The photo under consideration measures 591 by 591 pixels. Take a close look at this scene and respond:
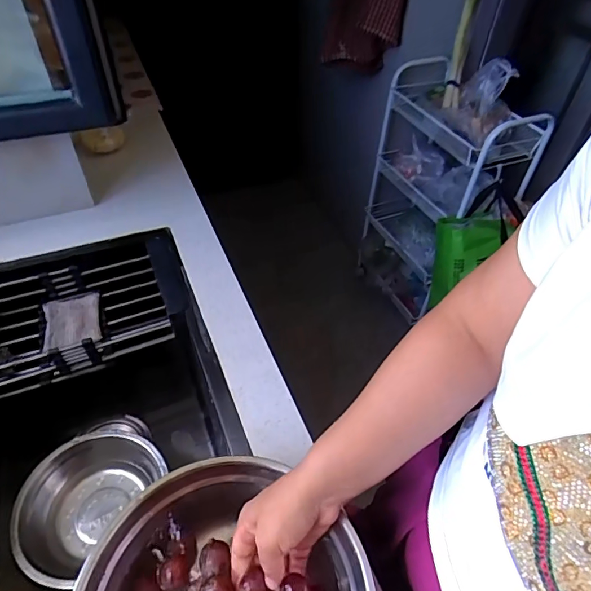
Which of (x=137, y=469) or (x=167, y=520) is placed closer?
(x=167, y=520)

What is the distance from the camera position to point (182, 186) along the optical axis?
96.0cm

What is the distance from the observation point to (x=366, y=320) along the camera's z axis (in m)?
1.772

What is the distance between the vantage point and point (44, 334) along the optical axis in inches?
30.54

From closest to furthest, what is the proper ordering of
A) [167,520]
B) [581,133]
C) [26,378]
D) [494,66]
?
[167,520], [26,378], [494,66], [581,133]

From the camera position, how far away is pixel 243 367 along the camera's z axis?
0.637m

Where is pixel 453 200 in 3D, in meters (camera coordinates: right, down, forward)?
(0.461, -0.278, 1.304)

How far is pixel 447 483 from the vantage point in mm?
393

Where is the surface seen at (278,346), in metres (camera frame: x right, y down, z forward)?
(-0.066, 0.203, 1.770)

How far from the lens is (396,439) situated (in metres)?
0.400

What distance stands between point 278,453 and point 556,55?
1.486 m

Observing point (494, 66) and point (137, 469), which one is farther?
point (494, 66)

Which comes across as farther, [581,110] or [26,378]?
[581,110]

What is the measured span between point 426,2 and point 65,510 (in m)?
1.515

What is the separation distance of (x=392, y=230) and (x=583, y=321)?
4.167 feet

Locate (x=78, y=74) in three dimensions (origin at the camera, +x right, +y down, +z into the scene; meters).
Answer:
(-0.331, -0.336, 0.680)

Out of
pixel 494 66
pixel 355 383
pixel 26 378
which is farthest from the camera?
pixel 355 383

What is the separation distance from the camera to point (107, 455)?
729 mm

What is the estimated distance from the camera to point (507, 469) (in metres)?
0.257

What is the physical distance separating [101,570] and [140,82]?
135.0 centimetres

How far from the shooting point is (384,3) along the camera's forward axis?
1218 millimetres

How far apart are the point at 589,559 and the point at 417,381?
197 millimetres

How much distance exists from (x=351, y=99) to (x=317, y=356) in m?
0.943
